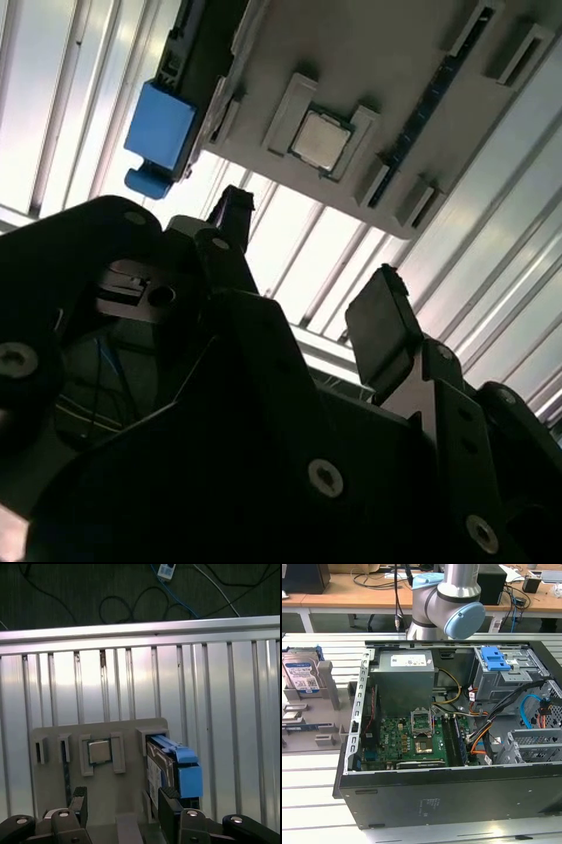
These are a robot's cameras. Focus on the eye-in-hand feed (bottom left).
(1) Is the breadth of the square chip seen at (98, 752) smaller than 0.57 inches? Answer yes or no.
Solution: no
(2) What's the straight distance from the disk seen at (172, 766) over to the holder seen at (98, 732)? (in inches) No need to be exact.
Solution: 6
